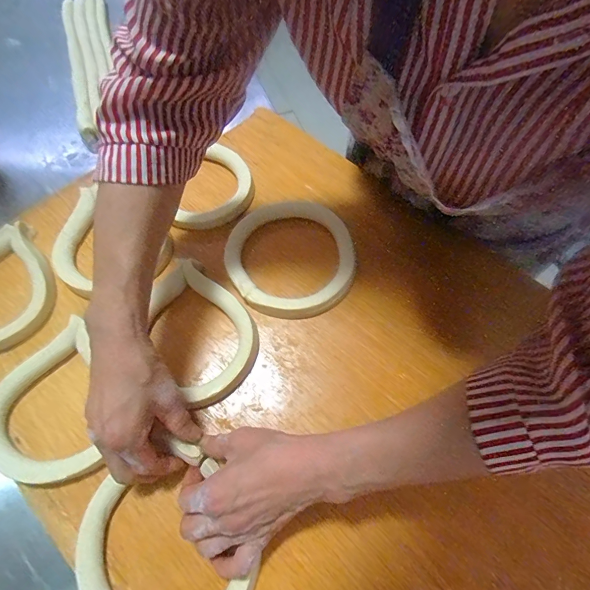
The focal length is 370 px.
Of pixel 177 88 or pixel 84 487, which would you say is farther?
pixel 84 487

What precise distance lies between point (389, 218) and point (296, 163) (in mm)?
163

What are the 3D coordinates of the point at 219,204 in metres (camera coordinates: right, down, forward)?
(-0.100, -0.121, 0.495)

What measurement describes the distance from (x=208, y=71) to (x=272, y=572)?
41.4cm

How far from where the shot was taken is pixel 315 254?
470mm

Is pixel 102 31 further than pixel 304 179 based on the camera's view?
Yes

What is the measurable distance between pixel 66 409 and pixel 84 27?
726 mm

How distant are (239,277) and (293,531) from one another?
0.851 ft

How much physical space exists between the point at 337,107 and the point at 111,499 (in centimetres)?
39.4

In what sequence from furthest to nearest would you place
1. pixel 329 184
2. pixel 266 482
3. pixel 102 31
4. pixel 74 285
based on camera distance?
pixel 102 31
pixel 329 184
pixel 74 285
pixel 266 482

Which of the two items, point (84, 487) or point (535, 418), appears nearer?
point (535, 418)

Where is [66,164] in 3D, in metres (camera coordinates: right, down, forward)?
(-0.347, -0.198, 0.569)

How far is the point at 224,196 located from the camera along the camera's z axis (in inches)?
19.65

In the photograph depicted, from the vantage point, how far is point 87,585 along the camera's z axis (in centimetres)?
29.8

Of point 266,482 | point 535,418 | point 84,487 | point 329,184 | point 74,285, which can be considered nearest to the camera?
point 535,418

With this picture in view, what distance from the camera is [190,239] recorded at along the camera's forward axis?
0.476 metres

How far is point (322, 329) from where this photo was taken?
0.431 m

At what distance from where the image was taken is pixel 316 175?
53.5cm

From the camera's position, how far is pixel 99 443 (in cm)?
29.4

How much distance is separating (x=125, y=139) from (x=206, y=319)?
203 millimetres

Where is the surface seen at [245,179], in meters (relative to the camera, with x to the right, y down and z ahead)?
(-0.066, -0.155, 0.501)

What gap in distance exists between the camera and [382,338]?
42.3 cm

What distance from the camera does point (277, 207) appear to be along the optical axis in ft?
1.639
